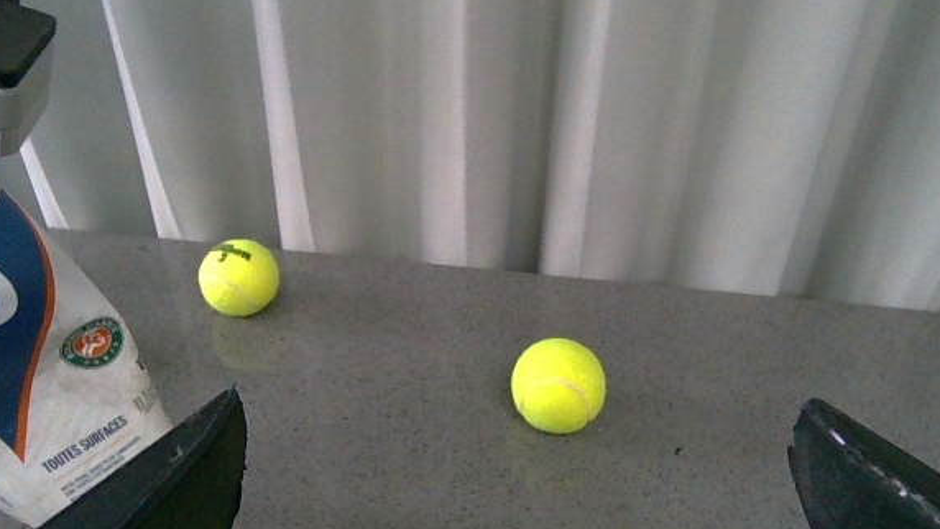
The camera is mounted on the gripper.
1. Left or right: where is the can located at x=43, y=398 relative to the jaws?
Left, I think.
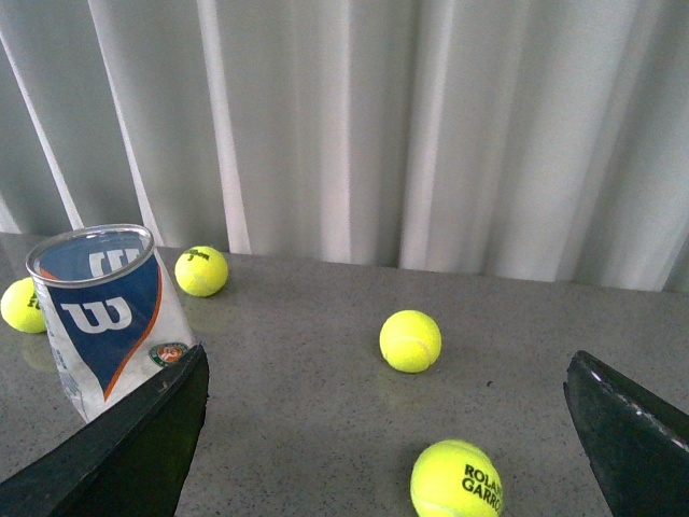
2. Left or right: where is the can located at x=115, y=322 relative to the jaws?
Left, I think.
